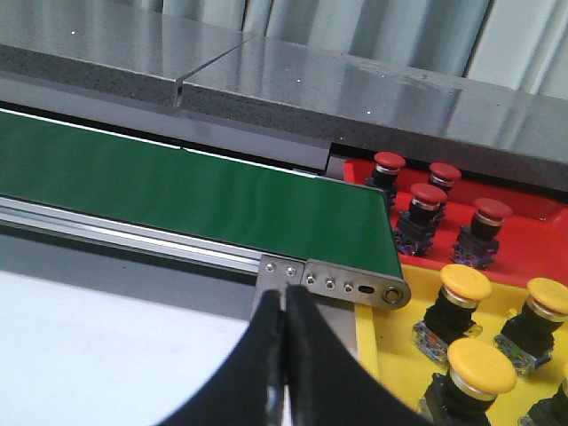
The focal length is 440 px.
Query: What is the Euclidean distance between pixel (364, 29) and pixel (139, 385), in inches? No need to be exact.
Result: About 44 inches.
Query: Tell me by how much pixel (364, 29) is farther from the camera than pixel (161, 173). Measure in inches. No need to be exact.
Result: About 31 inches.
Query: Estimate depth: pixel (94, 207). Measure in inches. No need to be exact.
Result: About 13 inches.
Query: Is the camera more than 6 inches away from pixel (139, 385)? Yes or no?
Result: Yes.
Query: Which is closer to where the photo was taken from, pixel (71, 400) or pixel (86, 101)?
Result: Pixel (71, 400).
